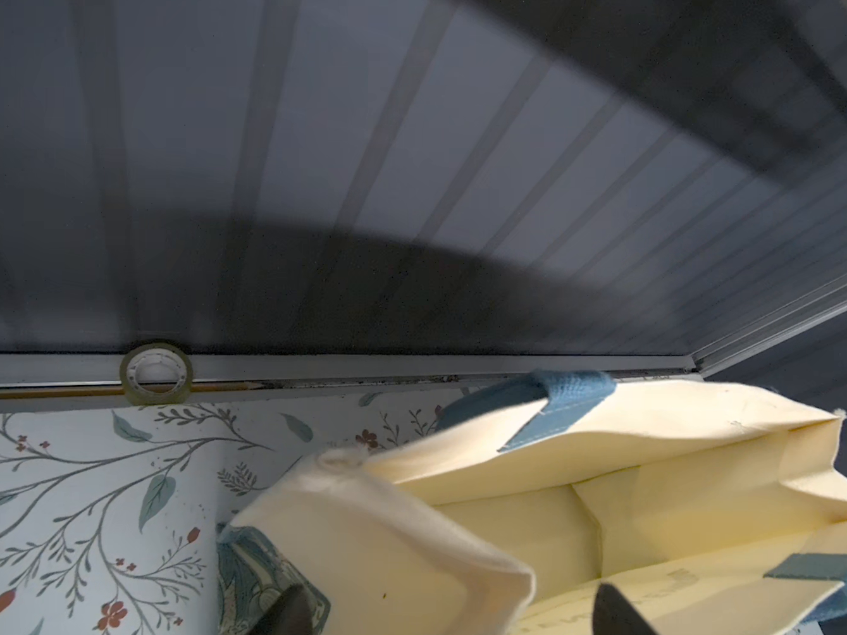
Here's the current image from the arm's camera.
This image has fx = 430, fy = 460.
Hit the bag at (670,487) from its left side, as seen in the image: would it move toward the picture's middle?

No

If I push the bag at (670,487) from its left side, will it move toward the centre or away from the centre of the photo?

Away from the centre

